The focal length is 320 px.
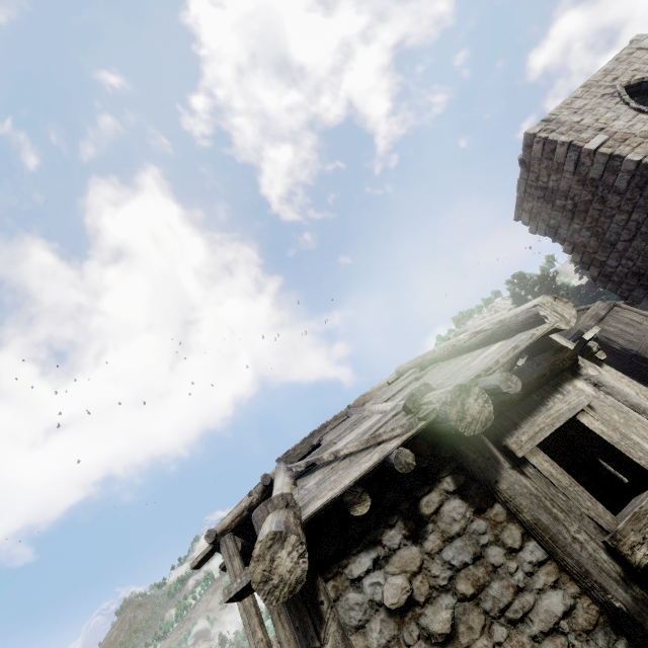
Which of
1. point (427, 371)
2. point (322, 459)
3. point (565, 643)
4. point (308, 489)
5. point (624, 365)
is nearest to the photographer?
point (565, 643)

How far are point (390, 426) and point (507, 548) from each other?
184 cm

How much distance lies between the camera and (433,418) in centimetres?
389

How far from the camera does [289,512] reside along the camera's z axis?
384 centimetres

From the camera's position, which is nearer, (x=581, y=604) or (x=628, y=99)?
(x=581, y=604)

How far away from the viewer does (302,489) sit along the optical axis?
4770mm

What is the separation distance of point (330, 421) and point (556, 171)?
39.9 feet

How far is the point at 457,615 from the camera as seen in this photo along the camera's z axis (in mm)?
3150

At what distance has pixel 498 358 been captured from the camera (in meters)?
4.26

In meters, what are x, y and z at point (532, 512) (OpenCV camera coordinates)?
(2.23, 2.02, 3.47)

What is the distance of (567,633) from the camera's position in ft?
9.61

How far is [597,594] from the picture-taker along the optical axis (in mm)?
3002

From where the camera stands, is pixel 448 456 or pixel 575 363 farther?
pixel 575 363

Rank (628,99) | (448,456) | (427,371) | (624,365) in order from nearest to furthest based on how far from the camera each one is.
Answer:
1. (448,456)
2. (427,371)
3. (628,99)
4. (624,365)

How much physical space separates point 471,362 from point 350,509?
3.18 metres

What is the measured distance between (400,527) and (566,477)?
205cm

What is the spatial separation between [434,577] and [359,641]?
0.95m

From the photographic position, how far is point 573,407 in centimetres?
428

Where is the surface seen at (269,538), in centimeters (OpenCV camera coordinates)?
(-52, 205, 310)

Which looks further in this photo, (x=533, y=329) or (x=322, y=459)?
(x=322, y=459)

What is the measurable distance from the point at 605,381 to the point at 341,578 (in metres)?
4.28

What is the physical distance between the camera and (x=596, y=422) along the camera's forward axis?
416 cm

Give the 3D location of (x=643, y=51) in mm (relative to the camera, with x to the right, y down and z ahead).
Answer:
(11554, -9869, 11719)
